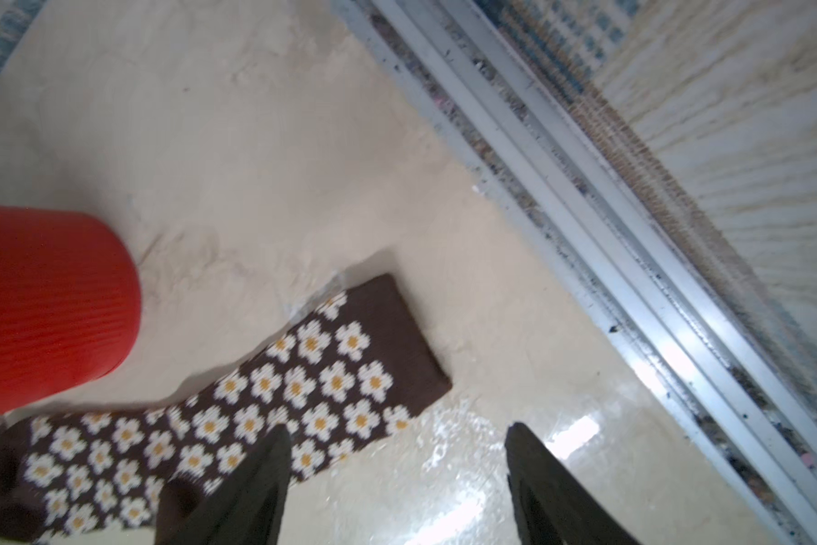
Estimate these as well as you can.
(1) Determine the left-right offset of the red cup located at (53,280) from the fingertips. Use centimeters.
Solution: left by 17.8cm
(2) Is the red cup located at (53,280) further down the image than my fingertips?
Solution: no
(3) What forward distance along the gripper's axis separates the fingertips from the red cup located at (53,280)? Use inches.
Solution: about 2.9in
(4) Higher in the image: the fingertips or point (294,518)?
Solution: the fingertips
